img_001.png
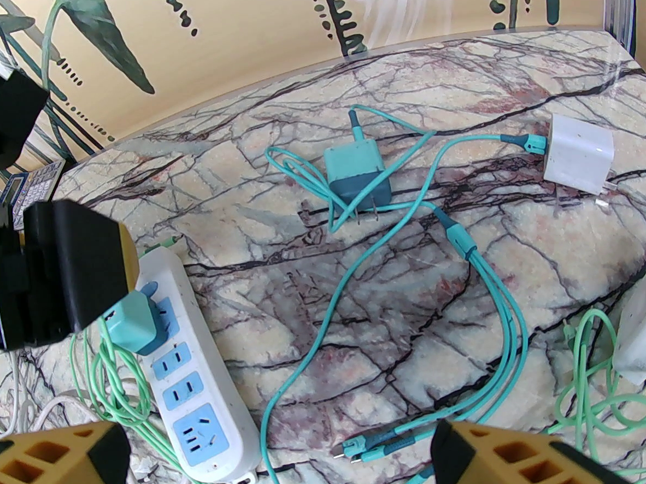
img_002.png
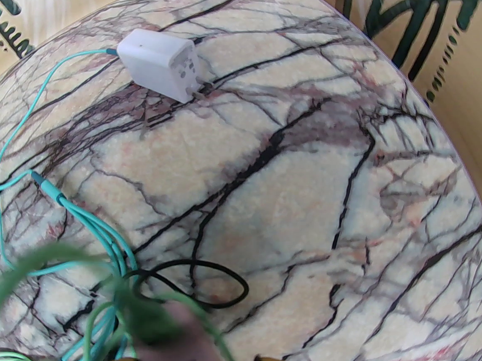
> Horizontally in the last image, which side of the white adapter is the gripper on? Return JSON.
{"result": "right"}
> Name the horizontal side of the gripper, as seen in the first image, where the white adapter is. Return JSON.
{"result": "right"}
